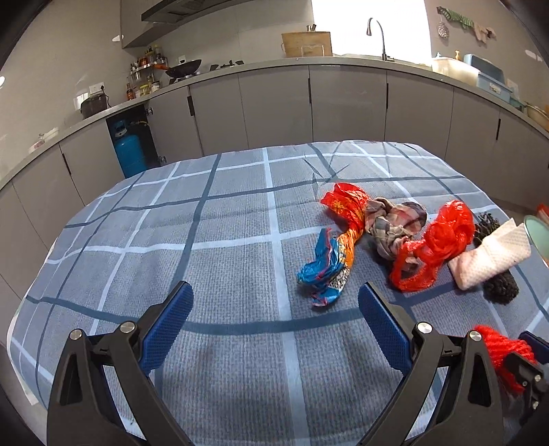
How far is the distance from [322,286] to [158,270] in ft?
0.57

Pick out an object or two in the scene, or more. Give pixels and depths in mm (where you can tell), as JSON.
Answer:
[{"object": "blue gas cylinder", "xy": [128, 151], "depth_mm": 1302}, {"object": "red plastic bag", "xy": [439, 240], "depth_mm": 149}, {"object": "black foam net", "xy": [500, 288]}, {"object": "crumpled checked rag", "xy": [394, 223], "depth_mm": 185}, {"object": "white foam net", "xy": [490, 257]}]

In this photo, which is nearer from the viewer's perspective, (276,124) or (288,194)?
(288,194)

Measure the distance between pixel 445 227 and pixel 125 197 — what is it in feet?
1.71

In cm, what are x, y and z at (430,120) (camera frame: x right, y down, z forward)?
(87.2, -59.0, 84.2)

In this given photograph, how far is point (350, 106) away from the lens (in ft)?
3.21

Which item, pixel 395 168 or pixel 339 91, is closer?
pixel 395 168

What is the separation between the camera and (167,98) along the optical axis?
1.21 meters

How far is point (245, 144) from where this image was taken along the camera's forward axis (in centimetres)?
132.7

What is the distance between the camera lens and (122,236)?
0.853 ft

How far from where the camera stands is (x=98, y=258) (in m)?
0.22

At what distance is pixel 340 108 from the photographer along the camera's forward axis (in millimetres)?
1002

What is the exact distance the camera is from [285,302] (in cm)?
17.0

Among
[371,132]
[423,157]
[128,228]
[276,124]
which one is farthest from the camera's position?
[276,124]

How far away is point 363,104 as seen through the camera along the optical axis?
94.4cm

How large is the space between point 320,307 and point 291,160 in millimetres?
294

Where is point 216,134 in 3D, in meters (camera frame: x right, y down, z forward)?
(-0.402, -0.627, 1.325)

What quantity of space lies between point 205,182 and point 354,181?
0.841 ft
